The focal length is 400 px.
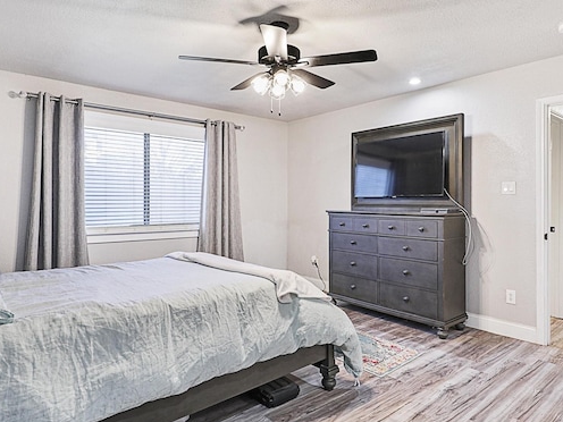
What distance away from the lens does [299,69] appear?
2.71 meters

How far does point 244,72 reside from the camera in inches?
140

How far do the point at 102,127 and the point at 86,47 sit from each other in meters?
1.29

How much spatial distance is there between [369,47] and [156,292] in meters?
2.27

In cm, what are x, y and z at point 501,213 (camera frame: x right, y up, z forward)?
(196, -2, 348)

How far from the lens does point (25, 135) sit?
372 centimetres

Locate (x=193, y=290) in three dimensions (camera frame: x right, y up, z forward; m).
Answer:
(-0.47, -0.43, 2.17)

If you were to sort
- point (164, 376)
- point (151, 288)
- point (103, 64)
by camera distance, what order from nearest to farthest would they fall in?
point (164, 376), point (151, 288), point (103, 64)

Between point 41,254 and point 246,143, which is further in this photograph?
point 246,143

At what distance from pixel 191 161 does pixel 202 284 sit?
9.21ft

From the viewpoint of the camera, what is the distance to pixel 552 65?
10.2 feet

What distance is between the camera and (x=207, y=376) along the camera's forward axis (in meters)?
2.04

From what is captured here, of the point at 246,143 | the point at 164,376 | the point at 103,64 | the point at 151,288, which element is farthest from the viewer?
the point at 246,143

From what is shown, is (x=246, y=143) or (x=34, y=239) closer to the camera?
(x=34, y=239)

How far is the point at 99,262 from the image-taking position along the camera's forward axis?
4.14m

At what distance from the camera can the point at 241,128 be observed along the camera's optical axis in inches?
203

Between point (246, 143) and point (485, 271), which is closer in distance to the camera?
point (485, 271)

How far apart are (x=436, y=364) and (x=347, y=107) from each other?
309 centimetres

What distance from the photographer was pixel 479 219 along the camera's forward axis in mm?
3633

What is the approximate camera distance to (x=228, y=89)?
406 cm

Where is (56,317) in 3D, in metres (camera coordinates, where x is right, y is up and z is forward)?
(-0.95, -0.45, 1.75)

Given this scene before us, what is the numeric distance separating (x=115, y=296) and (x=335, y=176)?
345 cm

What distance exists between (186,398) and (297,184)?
386 centimetres
